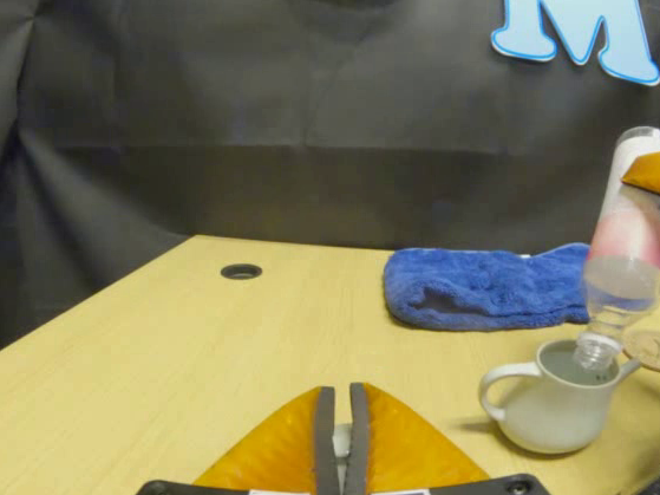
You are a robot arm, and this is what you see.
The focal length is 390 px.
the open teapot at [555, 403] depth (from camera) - 0.18 m
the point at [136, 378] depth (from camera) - 0.26 m
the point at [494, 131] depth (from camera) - 0.55 m
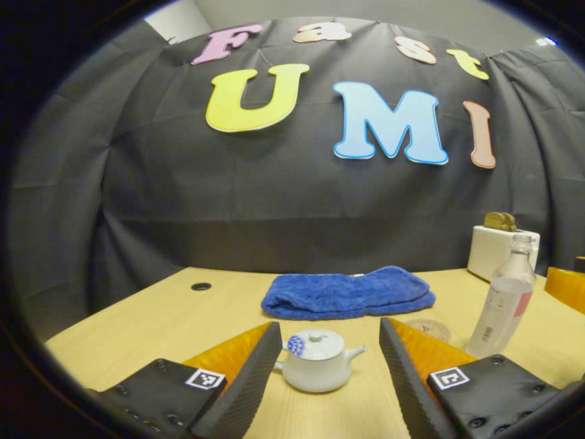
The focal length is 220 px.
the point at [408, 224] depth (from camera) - 0.60 m
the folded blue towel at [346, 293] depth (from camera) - 0.42 m
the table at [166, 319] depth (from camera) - 0.34 m
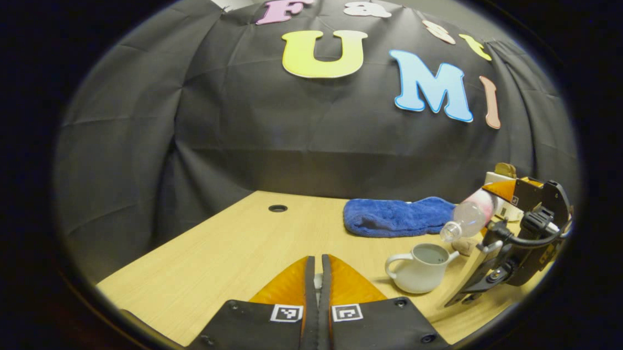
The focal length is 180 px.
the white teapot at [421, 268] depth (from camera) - 0.17 m
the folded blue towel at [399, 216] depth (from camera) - 0.39 m
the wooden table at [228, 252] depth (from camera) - 0.26 m
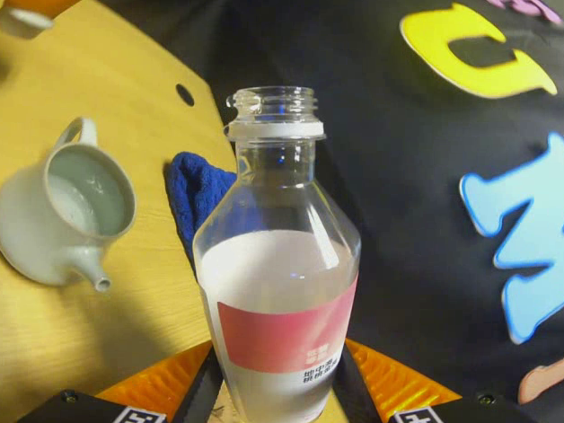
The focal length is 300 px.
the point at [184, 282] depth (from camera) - 0.27 m
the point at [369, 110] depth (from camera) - 0.48 m
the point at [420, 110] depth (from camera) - 0.45 m
